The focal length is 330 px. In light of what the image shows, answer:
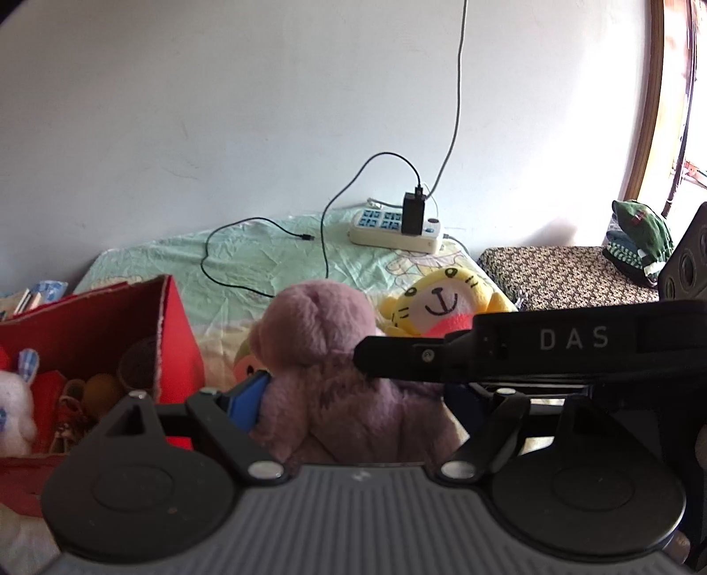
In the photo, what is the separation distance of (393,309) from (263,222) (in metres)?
0.400

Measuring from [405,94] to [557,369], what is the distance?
673 millimetres

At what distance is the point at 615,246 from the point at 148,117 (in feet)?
4.188

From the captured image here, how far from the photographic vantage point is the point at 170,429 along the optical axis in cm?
8.0

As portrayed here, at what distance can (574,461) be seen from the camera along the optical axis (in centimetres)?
5.6

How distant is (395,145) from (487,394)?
0.649m

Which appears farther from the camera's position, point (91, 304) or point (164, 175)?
point (164, 175)

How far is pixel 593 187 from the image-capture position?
2.867 ft

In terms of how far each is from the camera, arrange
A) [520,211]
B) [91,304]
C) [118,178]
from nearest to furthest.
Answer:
[91,304] < [118,178] < [520,211]

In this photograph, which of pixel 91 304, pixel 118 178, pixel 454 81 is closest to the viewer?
pixel 91 304

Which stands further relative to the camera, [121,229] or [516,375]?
[121,229]

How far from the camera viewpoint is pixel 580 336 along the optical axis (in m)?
0.067

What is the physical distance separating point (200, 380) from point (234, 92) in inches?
19.78

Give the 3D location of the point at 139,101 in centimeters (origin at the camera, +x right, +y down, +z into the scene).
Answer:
(-42.7, -36.2, 43.0)

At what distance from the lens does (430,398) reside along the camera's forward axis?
0.123 metres

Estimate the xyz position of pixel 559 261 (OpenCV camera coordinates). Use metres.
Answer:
(0.549, -0.091, 0.818)

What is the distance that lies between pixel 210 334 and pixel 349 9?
61.6 cm

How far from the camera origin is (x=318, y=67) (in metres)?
0.510

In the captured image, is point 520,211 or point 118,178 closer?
point 118,178

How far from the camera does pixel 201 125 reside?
1.666 ft

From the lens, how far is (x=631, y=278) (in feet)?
2.497

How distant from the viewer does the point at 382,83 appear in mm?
561

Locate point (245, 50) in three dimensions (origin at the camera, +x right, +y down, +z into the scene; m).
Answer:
(-0.220, -0.442, 0.448)
